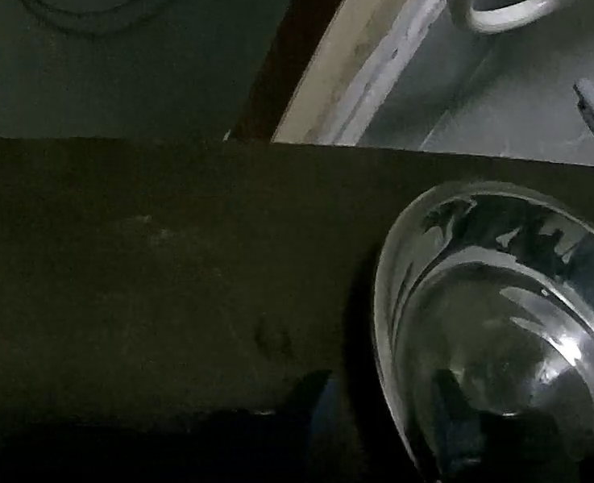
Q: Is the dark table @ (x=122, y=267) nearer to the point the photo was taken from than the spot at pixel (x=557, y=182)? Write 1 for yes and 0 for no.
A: 1
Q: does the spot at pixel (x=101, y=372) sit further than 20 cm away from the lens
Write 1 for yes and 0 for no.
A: 0
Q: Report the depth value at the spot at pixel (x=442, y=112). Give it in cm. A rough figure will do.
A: 65 cm
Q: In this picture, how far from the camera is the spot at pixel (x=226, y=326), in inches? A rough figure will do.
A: 7 in
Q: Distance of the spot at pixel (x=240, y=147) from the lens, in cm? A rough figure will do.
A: 22 cm
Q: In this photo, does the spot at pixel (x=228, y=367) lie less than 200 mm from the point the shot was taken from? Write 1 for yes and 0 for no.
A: 1
